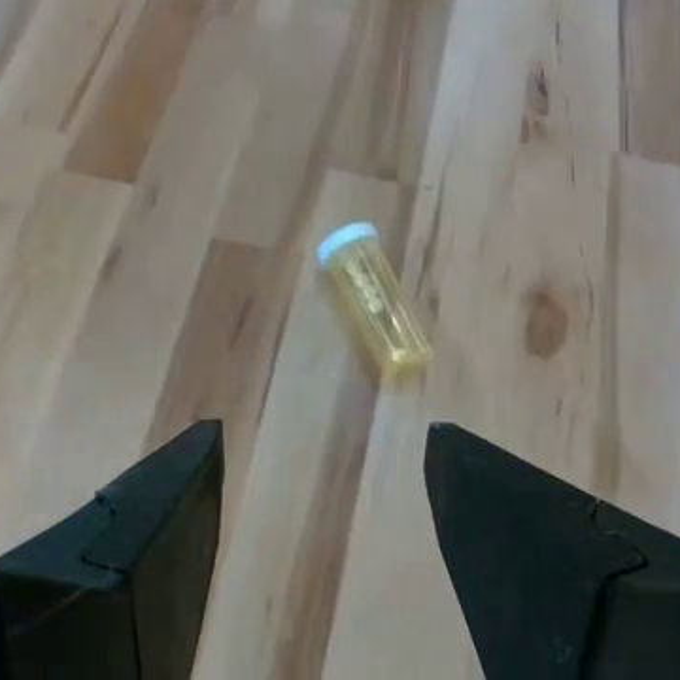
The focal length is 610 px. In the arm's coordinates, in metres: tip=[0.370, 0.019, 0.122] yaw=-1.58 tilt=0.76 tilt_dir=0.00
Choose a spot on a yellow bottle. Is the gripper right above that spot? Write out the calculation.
Yellow bottle: at (374, 299)
Going straight down, the gripper lands at: (313, 534)
Error right in the image ~ 0.028 m
Error up in the image ~ 0.095 m
Image right, in the arm's axes = (cos(yaw), sin(yaw)) = (cos(-1.58), sin(-1.58)) = (-0.009, -1.000)
Image up, in the arm's axes = (-sin(yaw), cos(yaw)) = (1.000, -0.009)
Move = error right * image right + error up * image up = 0.028 * (-0.009, -1.000) + 0.095 * (1.000, -0.009) = (0.095, -0.029) m
Goal = tip + move = (0.370, 0.019) + (0.095, -0.029) = (0.465, -0.010) m
Length of the move = sqrt(0.095**2 + (-0.029)**2) = 0.099 m
Lined up (within 0.02 m)? 0.099 >= 0.02, so no
